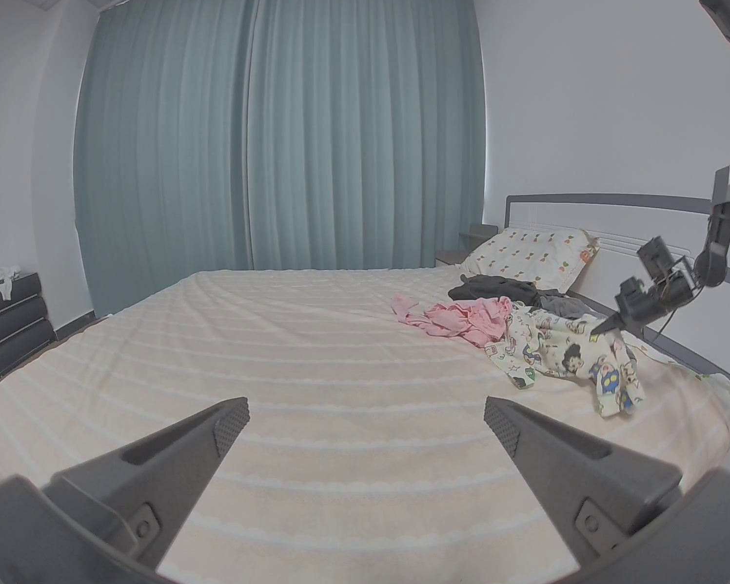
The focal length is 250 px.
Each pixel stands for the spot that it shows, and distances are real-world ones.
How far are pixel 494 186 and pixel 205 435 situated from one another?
193.7cm

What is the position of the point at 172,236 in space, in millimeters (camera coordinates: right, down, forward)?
(-1356, -372, 1493)

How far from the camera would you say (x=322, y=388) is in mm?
491

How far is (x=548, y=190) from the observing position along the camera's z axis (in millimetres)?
1052

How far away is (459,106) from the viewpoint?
4.880 ft

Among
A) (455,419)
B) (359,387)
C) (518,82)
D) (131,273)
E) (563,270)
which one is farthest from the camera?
(131,273)

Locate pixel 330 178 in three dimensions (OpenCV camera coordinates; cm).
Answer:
(-22.3, -72.8, 152.0)

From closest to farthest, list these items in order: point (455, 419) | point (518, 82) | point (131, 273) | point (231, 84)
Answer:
point (455, 419) → point (518, 82) → point (231, 84) → point (131, 273)

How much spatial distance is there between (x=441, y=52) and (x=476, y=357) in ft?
6.772

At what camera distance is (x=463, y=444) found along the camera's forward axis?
0.350 meters

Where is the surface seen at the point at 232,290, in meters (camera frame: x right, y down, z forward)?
(-0.612, 0.000, 1.089)

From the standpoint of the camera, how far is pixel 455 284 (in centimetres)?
113.5

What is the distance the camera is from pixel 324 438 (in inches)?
14.76

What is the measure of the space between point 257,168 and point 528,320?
5.435 feet

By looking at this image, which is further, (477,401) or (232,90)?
(232,90)

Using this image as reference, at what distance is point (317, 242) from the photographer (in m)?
1.650

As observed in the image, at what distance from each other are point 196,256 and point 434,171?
177.7 centimetres

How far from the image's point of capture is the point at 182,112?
1.237m

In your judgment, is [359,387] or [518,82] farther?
[518,82]

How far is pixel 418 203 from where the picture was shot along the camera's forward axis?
166.0 cm

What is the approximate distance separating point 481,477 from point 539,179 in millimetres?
1416

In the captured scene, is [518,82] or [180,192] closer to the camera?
[518,82]

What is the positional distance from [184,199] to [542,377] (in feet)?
6.717
